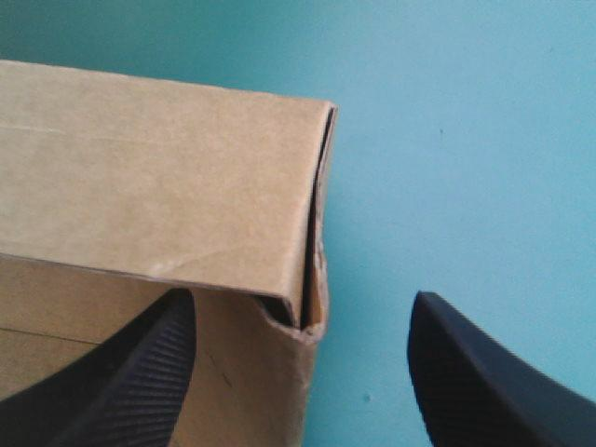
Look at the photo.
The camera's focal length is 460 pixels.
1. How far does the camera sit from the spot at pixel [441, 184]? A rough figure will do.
293 millimeters
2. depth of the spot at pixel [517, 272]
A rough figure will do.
284 millimeters
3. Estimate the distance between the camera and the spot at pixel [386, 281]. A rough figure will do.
288 millimeters
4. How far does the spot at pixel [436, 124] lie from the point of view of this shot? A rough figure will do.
297 millimeters
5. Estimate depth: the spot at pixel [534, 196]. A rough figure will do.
289 millimeters
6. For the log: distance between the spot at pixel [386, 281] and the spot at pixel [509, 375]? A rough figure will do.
209 millimeters
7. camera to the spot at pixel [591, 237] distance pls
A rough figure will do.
284 millimeters
